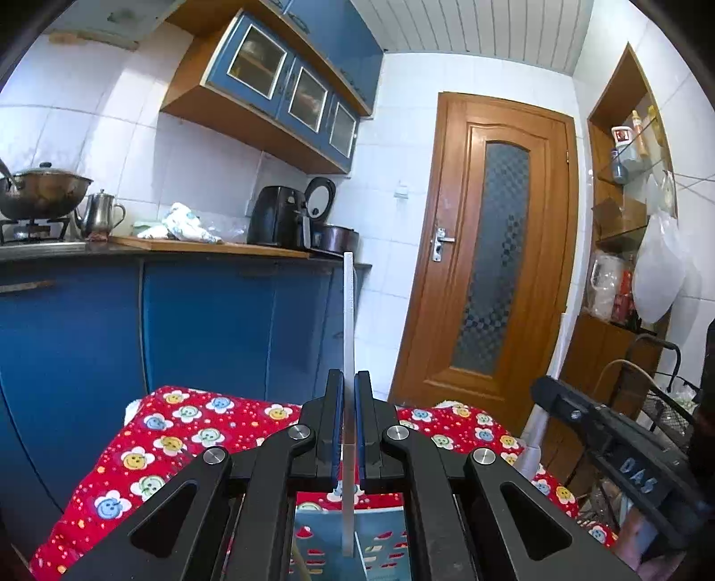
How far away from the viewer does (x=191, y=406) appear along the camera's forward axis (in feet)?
1.076

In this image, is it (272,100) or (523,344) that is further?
(523,344)

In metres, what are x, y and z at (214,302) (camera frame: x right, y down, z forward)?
(-0.357, -0.009, 0.660)

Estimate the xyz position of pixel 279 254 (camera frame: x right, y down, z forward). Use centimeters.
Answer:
(-22.3, -16.0, 82.1)

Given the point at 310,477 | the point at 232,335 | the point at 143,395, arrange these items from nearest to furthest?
the point at 310,477
the point at 143,395
the point at 232,335

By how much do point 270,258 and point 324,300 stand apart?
44.1cm

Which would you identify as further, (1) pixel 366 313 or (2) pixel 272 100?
(1) pixel 366 313

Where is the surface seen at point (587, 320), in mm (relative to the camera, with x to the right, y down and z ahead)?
(1083, 63, 921)

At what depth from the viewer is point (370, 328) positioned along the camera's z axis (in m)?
1.613

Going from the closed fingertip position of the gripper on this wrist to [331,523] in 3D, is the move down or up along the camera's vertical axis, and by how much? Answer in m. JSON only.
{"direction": "down", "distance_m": 0.089}

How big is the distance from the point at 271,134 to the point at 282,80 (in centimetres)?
26.0

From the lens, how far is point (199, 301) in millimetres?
613

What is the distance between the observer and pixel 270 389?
98.2 cm

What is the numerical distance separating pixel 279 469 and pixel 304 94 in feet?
4.502

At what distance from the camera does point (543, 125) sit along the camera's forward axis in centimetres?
104.9

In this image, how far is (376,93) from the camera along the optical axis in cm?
140.8

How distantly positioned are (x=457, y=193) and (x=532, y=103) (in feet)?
2.807

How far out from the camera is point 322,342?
1304mm

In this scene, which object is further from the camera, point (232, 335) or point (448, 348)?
point (448, 348)

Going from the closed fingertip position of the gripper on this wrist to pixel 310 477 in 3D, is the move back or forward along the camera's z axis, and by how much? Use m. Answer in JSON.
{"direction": "back", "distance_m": 0.066}

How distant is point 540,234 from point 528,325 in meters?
0.489

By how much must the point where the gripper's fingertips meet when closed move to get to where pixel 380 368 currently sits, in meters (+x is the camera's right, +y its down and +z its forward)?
(0.169, 0.332, 1.482)

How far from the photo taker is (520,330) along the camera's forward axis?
1.270m

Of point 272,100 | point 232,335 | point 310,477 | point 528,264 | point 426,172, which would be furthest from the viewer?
point 426,172

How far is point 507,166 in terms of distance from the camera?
1.187m

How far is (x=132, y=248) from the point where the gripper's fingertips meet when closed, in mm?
540

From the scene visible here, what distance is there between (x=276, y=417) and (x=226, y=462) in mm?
329
